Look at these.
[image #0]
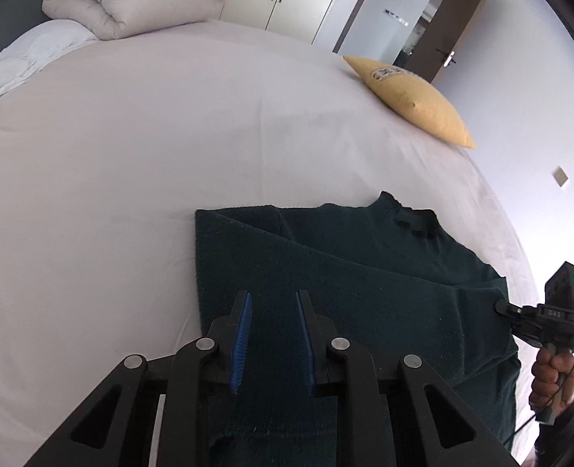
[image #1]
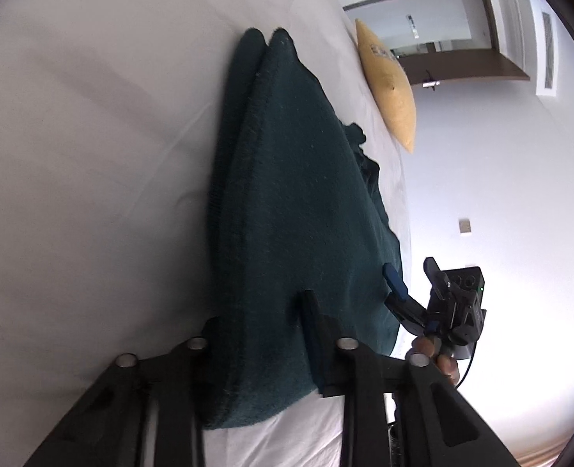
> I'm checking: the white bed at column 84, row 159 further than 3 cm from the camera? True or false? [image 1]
True.
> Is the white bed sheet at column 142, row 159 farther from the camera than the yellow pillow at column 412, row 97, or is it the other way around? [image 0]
yellow pillow
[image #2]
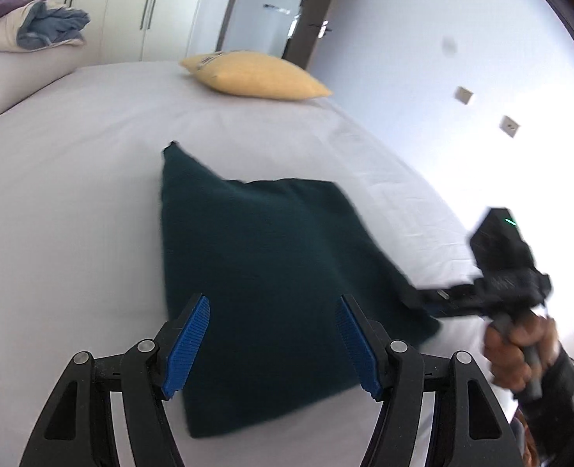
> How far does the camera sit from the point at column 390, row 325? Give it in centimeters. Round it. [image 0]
19
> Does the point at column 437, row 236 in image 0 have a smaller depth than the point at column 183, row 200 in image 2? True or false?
False.
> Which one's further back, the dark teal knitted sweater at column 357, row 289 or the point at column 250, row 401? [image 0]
dark teal knitted sweater at column 357, row 289
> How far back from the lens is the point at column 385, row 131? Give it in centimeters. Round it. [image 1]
68
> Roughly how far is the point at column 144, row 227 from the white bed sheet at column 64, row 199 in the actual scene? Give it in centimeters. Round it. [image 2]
16
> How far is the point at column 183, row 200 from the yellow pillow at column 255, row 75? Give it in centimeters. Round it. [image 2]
58
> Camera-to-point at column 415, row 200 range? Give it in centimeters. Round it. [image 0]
36
